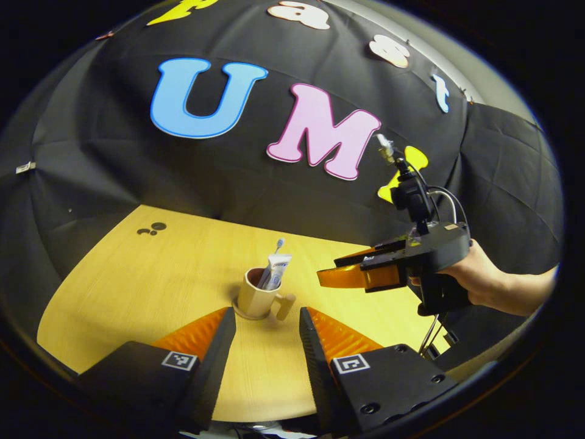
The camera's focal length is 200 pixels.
| true distance the point at (208, 229) to the thin round coaster located at (242, 314) (cm) | 37.8 |
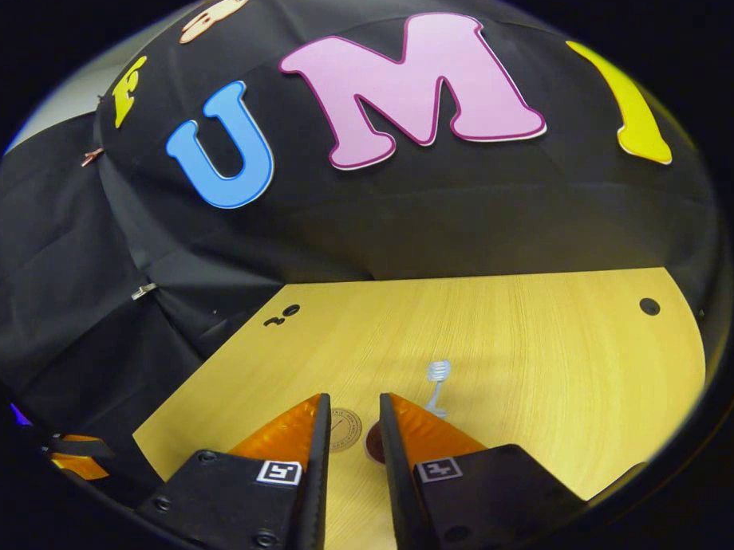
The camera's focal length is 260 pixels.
| true distance the coaster located at (342, 430) to the point at (198, 349) (cm) | 93.4 |
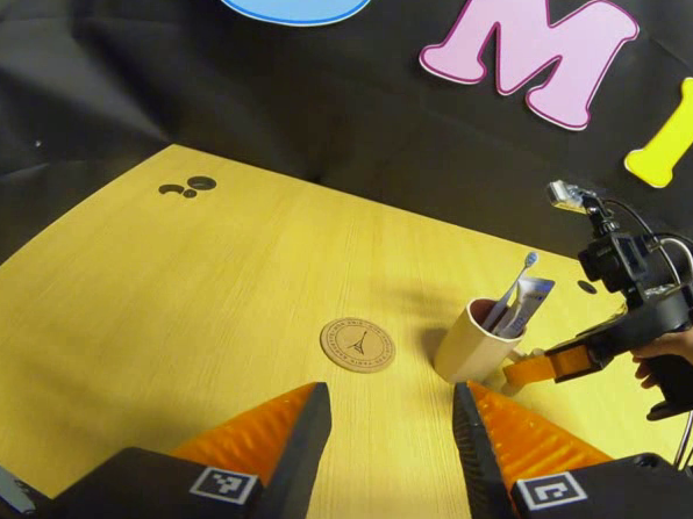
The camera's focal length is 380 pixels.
| true distance the point at (542, 396) to the coaster located at (357, 344) (cm) | 25.7 |
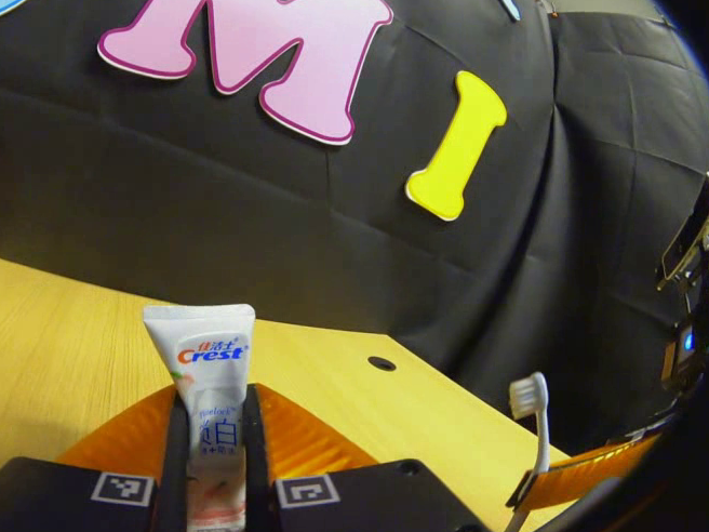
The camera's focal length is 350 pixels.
| true distance the toothpaste located at (213, 421) to the point at (257, 111) (cm) | 40.1 |
